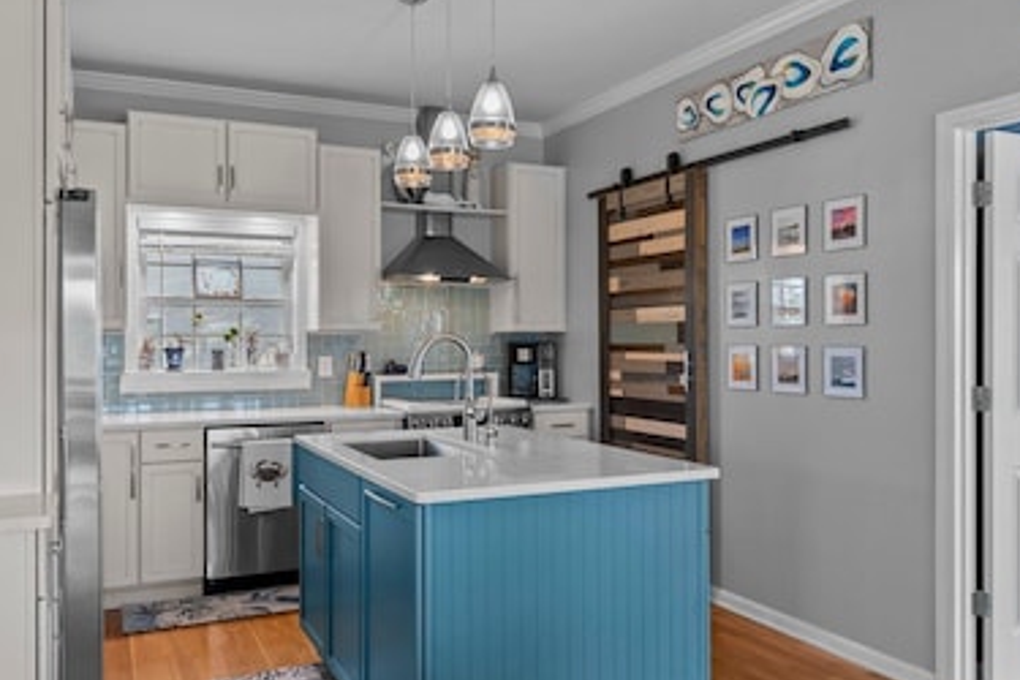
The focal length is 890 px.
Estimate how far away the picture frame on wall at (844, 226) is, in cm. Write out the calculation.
Edge pixels: (844, 197), (844, 249)
Physical size: about 21.7 cm
Size in the image = 249 - 197 = 52 px
Depth = focal length * physical size / size in the image = 890 * 21.7 / 52 = 371.4 cm
